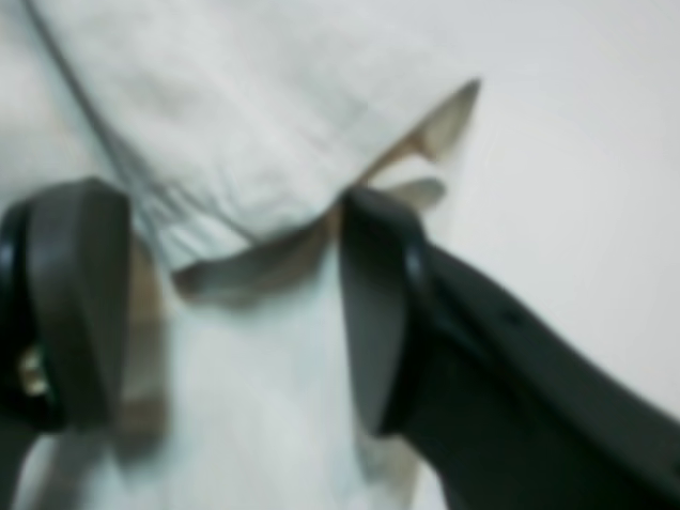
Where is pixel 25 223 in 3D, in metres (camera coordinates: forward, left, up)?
(0.081, 0.047, 0.005)

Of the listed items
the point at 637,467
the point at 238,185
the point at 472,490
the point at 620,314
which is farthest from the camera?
the point at 620,314

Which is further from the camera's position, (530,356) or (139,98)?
(139,98)

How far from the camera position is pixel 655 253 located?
15.8 centimetres

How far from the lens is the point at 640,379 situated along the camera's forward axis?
16.3 centimetres

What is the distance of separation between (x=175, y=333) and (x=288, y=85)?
0.190 feet

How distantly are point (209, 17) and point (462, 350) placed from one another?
0.083m

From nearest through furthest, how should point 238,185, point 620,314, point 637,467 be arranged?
point 637,467
point 238,185
point 620,314

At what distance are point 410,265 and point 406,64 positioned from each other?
5.8 cm

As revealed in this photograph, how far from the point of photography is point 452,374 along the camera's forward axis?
0.085 meters

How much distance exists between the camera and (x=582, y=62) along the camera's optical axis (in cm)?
14.8

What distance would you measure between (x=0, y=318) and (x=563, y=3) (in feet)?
0.447

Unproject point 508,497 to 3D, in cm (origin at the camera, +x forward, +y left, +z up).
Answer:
(7.6, -2.0, -3.0)

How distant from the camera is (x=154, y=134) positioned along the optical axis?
115 millimetres

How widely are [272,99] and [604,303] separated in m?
0.097

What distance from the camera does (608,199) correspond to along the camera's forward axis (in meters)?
0.154

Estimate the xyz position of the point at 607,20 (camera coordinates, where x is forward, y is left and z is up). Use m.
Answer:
(0.147, -0.059, 0.053)

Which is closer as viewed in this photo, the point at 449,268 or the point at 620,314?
the point at 449,268

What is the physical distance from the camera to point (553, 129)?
0.150m

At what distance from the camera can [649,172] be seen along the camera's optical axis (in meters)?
0.155

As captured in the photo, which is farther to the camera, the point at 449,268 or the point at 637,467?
the point at 449,268

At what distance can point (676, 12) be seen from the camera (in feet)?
0.491

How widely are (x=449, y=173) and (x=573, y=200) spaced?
31 millimetres
